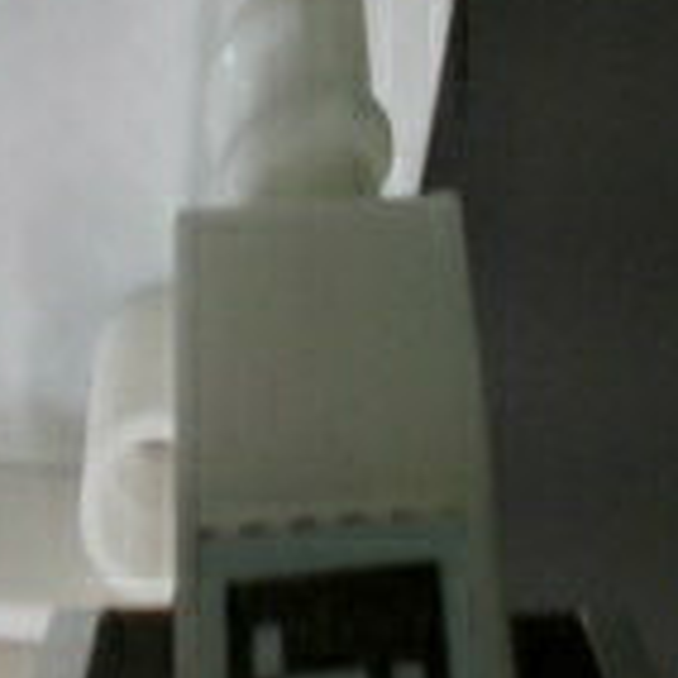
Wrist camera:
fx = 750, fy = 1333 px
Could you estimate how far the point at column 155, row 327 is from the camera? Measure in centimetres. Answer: 17
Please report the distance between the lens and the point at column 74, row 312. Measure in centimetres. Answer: 18
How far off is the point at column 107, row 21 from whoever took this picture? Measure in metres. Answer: 0.15
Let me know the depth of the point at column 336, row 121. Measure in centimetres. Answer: 8
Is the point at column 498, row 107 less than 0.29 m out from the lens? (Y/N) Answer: Y.
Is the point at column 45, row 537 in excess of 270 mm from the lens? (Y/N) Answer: N.
